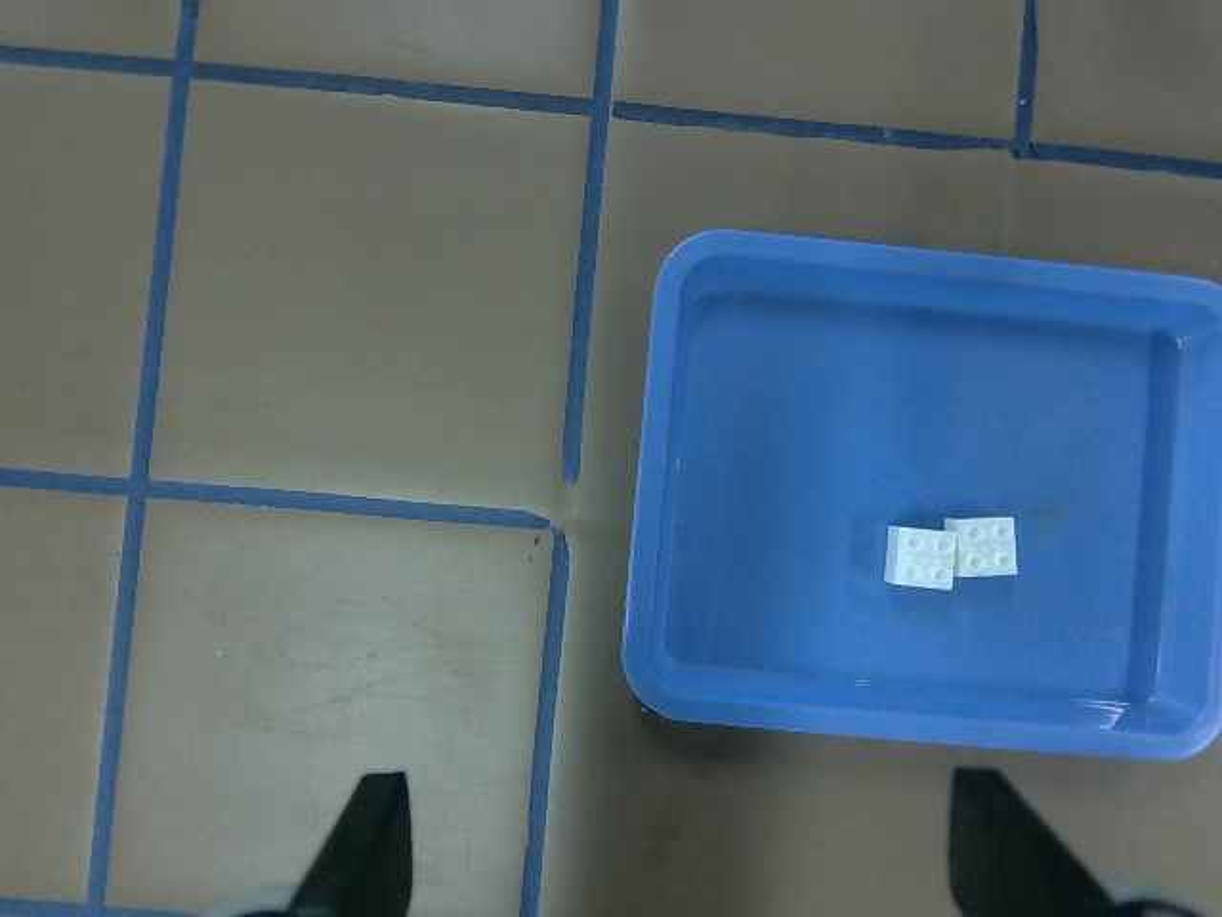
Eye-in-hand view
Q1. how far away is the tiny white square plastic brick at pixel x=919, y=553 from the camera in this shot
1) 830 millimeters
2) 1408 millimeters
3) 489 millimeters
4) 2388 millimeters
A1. 3)

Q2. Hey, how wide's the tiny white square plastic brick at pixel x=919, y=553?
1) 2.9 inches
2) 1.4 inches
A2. 2)

